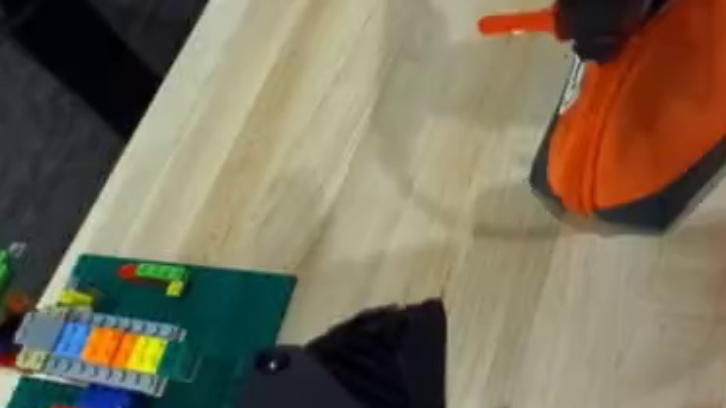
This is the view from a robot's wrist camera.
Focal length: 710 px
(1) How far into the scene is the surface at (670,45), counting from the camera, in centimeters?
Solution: 29.1cm
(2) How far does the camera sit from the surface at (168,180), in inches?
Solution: 19.3in
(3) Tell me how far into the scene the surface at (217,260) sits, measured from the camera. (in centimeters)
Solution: 43.7cm
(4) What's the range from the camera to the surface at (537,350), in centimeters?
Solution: 33.0cm
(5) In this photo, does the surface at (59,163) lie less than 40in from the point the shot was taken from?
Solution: no
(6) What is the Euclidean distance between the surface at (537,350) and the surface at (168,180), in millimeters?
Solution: 277mm
